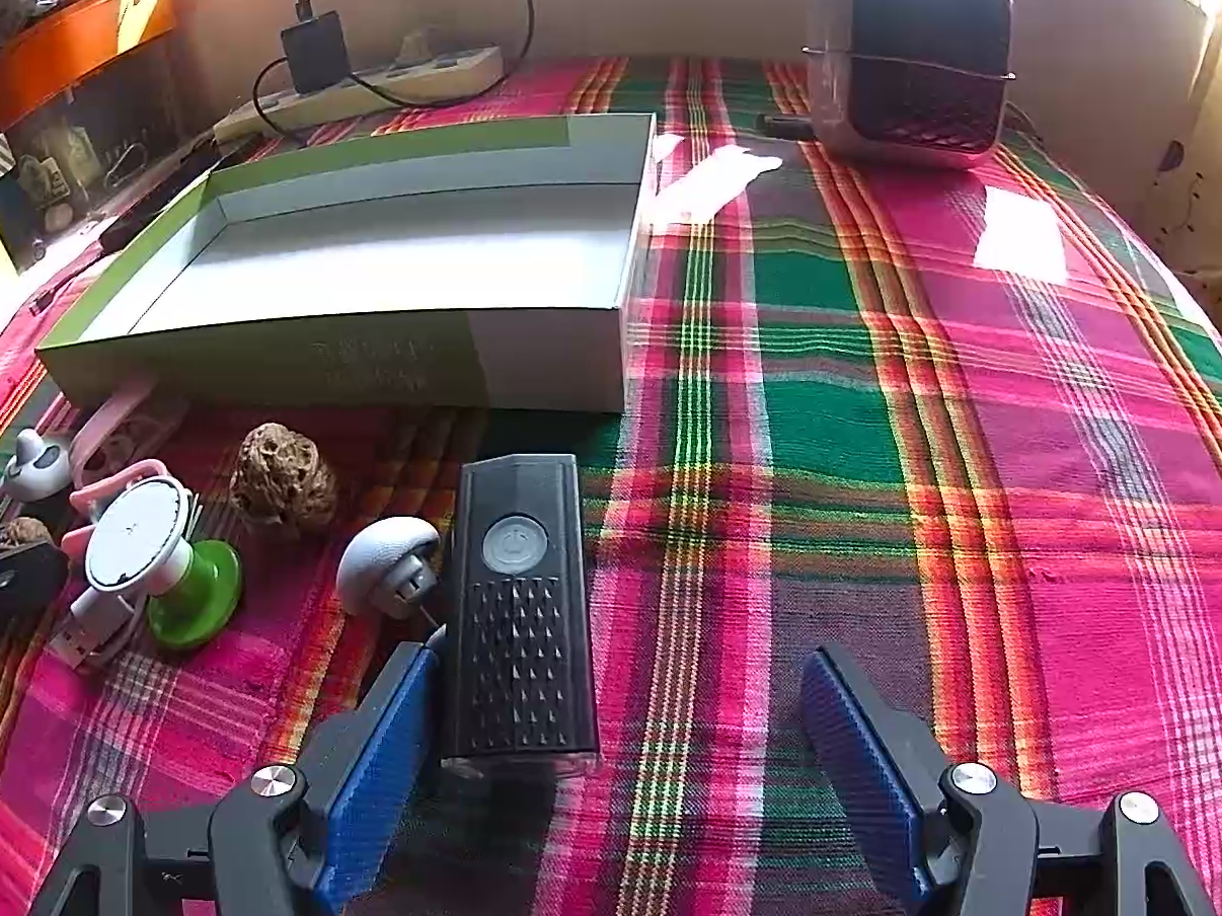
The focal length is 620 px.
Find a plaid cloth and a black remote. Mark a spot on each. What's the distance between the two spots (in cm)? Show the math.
Plaid cloth: at (932, 421), depth ≈ 16.4 cm
Black remote: at (521, 712), depth ≈ 9.9 cm
Gap in the image plane ≈ 12.2 cm
Depth gap = 16.4 - 9.9 = 6.5 cm
Total distance = sqrt(gap in the image plane^2 + depth gap^2) = sqrt(12.2^2 + 6.5^2) = 13.8 cm
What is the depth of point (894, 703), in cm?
11.7
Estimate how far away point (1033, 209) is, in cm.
26.4
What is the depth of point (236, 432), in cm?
17.4
